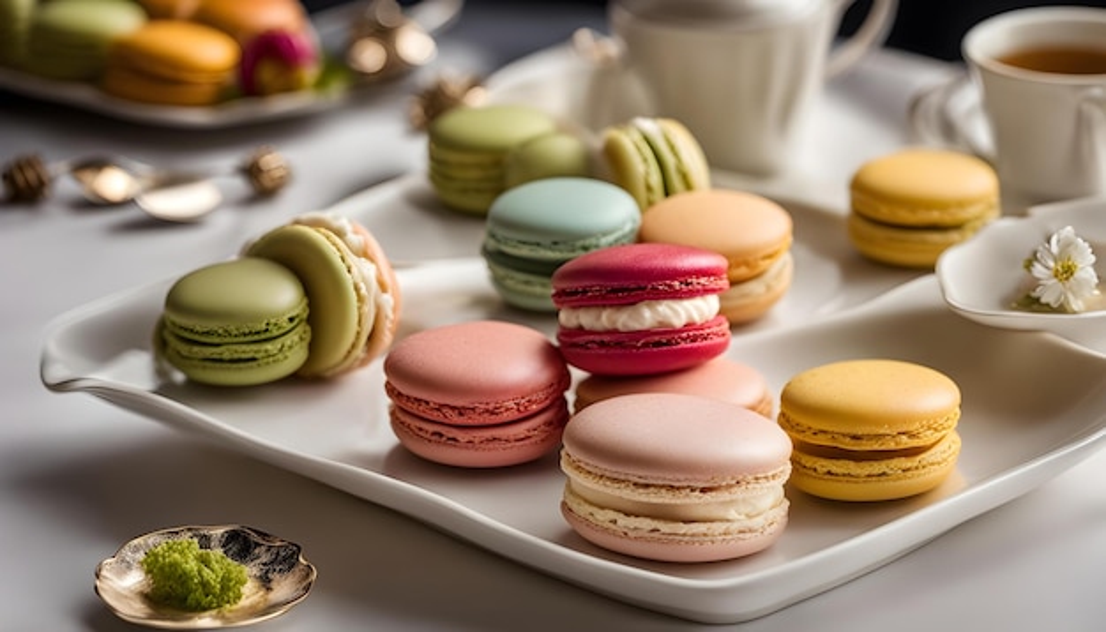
narrower than 6 cm, the yellow macaron at pixel [871, 429]? (Y/N) Y
Do you know how wide the pale pink macaron at pixel [675, 477] is? A rough figure will do. Around 5 cm across.
Would a 6.6 cm slot accommodate the orange macaron at pixel [734, 240] widthwise? (Y/N) Y
How wide is the light blue macaron at pixel [552, 233], so I know how far to open the claw? A rough figure will do. That'd be about 4 cm.
Between the orange macaron at pixel [734, 240] and the pale pink macaron at pixel [675, 477], what's closest to the camera? That's the pale pink macaron.
